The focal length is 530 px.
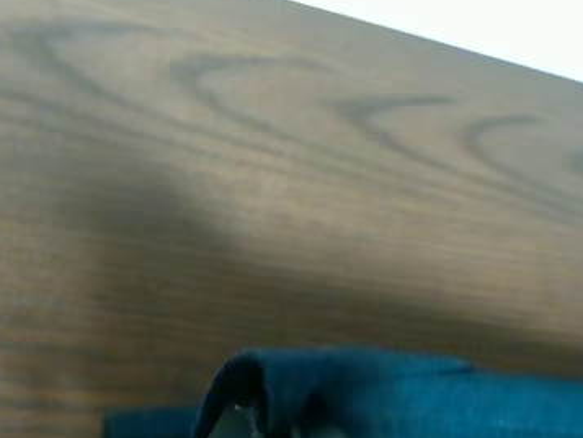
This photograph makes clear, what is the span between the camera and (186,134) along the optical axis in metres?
0.292

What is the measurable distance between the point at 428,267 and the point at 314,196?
7.8 cm

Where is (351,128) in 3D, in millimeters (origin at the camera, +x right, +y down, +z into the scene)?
(39, -59, 344)

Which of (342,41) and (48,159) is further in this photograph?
(342,41)

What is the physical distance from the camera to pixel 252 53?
0.345 meters

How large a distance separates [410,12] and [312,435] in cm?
39.3

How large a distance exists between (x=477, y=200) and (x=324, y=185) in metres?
0.113

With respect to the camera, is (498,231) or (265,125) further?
(498,231)

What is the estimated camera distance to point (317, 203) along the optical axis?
30.2 cm

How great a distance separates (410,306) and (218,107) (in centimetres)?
15.7

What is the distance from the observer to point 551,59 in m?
0.458

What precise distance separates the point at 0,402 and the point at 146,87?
179 millimetres

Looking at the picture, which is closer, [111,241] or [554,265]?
[111,241]

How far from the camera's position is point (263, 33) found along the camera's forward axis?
0.359m

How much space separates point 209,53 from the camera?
331 millimetres

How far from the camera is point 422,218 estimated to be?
326 mm

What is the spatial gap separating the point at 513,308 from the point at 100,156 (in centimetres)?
24.9

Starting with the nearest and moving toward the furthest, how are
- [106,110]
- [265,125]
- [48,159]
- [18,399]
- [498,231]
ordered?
1. [18,399]
2. [48,159]
3. [106,110]
4. [265,125]
5. [498,231]

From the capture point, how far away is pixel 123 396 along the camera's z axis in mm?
213

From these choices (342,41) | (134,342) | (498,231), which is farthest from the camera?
(342,41)

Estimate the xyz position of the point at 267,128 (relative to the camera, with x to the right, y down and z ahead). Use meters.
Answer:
(-0.015, -0.054, 0.316)

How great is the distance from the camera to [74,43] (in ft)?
0.970

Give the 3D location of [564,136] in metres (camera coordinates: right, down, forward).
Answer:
(0.220, -0.067, 0.431)
